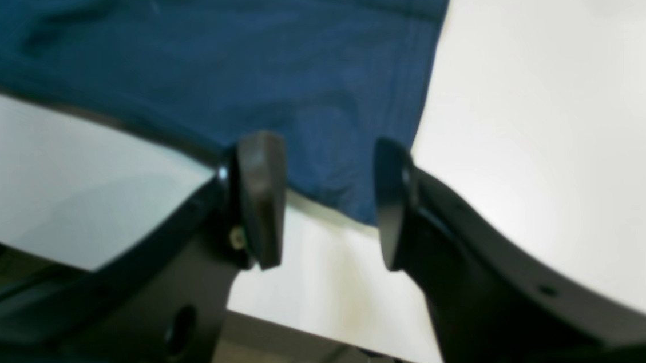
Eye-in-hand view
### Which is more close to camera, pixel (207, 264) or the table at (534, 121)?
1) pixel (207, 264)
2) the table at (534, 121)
1

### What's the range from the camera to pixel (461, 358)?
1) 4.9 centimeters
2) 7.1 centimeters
2

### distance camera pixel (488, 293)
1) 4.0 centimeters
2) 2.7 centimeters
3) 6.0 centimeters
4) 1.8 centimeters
3

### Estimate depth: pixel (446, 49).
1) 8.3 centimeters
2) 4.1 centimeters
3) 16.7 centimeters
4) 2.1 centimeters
3

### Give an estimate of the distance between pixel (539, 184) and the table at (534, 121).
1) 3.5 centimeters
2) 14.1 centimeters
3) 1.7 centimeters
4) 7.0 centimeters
1

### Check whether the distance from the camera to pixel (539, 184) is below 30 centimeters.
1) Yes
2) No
1

